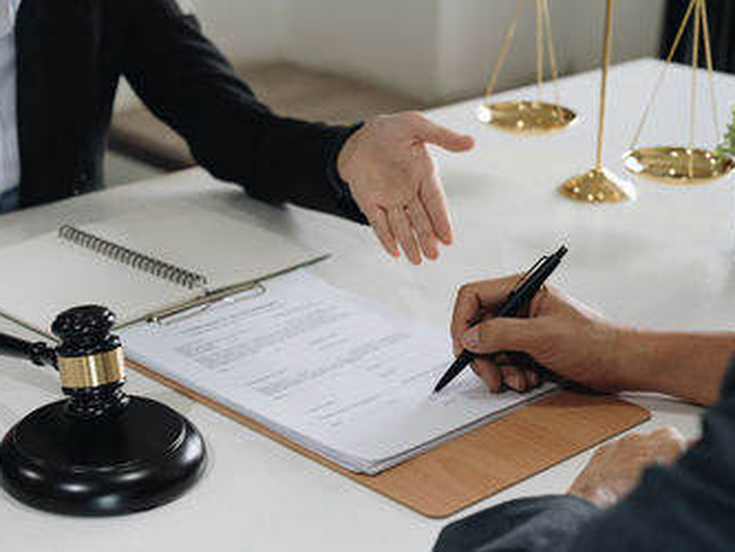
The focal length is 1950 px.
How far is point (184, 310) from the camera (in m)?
1.45
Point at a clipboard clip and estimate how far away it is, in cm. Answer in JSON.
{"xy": [206, 303], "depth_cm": 146.0}
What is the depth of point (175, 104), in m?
1.88
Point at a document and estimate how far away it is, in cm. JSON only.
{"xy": [323, 372], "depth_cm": 133.4}
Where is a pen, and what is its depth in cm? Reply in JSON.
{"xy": [510, 305], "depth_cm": 132.9}
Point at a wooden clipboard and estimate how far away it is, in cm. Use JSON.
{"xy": [477, 449], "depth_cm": 124.7}
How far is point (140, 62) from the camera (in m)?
1.90
